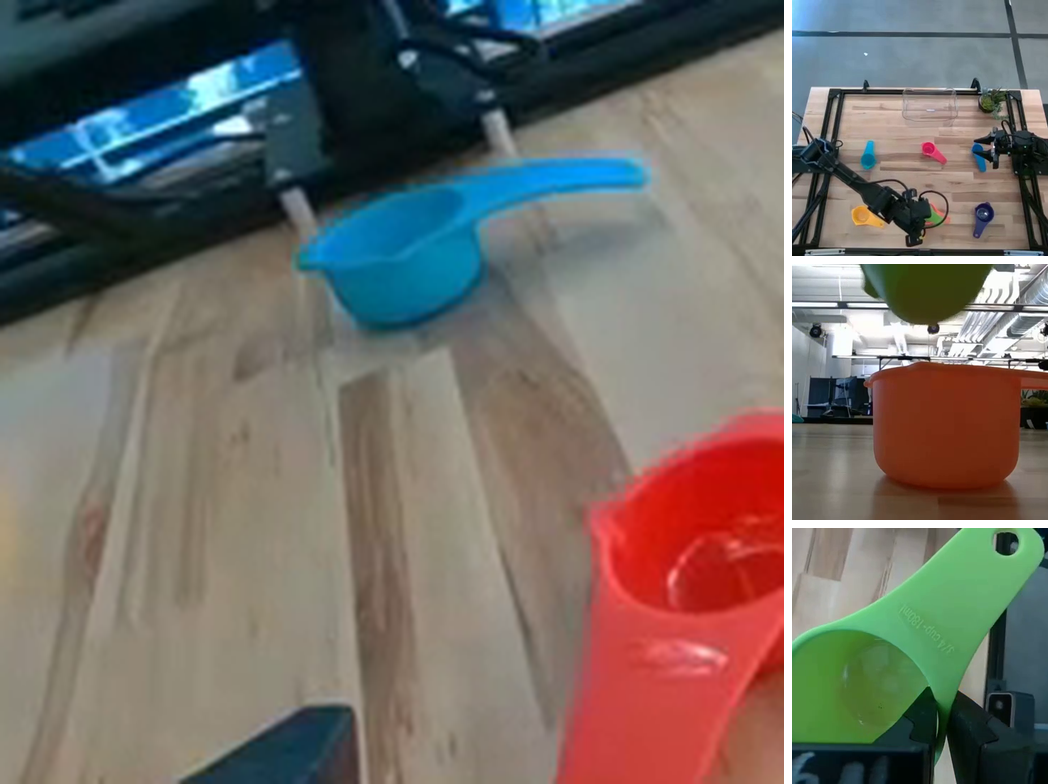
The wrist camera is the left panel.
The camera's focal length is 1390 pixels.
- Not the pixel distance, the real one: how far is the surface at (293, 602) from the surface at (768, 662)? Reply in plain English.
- The surface at (293, 602) and the surface at (768, 662) sit about 15.9 cm from each other.
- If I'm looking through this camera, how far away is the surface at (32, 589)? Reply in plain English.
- The estimated depth of the surface at (32, 589) from the camera is 48.3 cm.
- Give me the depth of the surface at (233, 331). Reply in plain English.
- The photo places the surface at (233, 331) at a depth of 62.2 cm.
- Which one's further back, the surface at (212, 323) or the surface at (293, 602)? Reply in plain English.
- Of the two, the surface at (212, 323) and the surface at (293, 602), the farther is the surface at (212, 323).
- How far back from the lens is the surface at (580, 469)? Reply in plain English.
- The depth of the surface at (580, 469) is 41.3 cm.
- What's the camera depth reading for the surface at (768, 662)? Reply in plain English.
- The surface at (768, 662) has a depth from the camera of 29.7 cm.
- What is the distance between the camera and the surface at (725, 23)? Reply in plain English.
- The range from the camera to the surface at (725, 23) is 71.3 cm.
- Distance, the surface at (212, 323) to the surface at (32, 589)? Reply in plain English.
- The surface at (32, 589) lies at a distance from the surface at (212, 323) of about 19.2 cm.
